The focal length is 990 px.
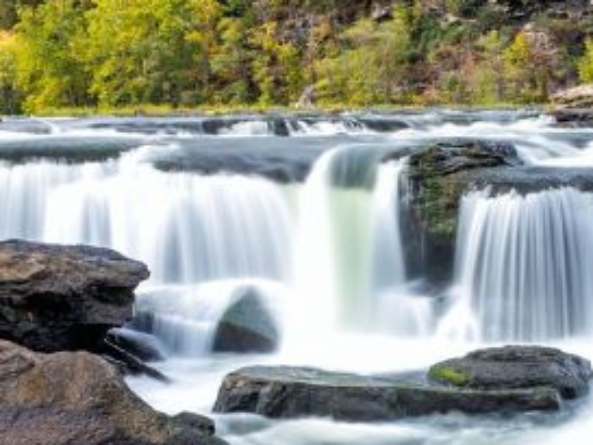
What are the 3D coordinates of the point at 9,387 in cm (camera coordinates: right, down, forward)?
(-212, 124, 774)

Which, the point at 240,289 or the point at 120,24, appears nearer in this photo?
the point at 240,289

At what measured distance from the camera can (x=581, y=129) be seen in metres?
22.0

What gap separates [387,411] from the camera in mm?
8506

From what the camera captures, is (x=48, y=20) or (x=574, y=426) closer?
(x=574, y=426)

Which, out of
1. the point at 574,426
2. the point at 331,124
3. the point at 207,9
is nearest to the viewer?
the point at 574,426

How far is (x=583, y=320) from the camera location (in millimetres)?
11841

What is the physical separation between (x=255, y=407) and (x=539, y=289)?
15.4 ft

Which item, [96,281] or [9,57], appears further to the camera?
[9,57]

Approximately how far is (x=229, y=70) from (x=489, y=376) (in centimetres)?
4974

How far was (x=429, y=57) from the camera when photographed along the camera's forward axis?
54773 millimetres

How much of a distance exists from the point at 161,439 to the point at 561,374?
3.78m

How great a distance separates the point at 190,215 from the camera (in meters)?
14.0

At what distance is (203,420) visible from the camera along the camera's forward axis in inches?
323

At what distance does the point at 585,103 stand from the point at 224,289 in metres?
23.2

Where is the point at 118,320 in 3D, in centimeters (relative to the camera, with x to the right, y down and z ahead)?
(-170, 95, 989)

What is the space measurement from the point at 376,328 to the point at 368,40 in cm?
3911

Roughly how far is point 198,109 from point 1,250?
3093 centimetres

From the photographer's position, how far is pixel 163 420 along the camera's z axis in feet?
25.9

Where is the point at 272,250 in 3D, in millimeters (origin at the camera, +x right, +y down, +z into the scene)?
(-302, 389, 13626)

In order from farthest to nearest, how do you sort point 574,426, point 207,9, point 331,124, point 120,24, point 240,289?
point 207,9 → point 120,24 → point 331,124 → point 240,289 → point 574,426

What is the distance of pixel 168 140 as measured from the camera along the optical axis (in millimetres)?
19484

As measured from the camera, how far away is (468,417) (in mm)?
8500
